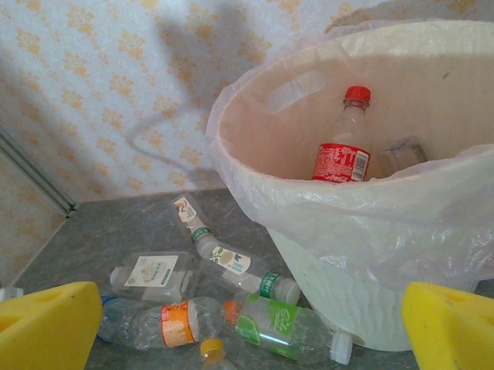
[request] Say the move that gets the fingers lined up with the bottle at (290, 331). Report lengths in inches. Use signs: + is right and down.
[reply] [+1.9, +9.7]
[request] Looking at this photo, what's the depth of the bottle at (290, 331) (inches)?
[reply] 14.2
